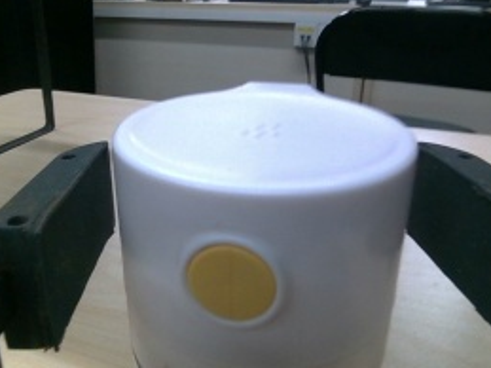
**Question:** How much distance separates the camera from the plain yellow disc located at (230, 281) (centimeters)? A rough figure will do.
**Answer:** 6 cm.

